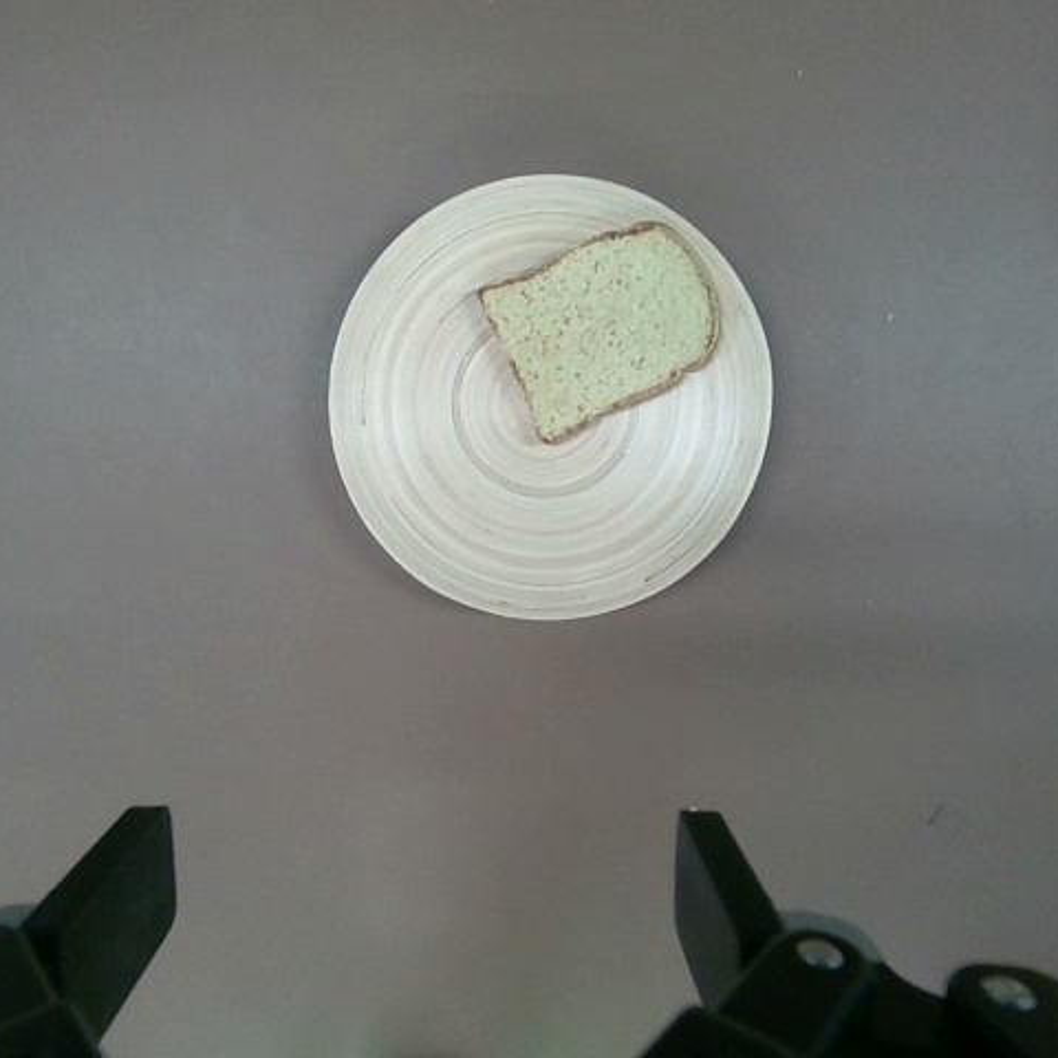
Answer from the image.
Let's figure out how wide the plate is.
30.0cm
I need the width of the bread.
14.0cm
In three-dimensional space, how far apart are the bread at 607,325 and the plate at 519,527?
15.4cm
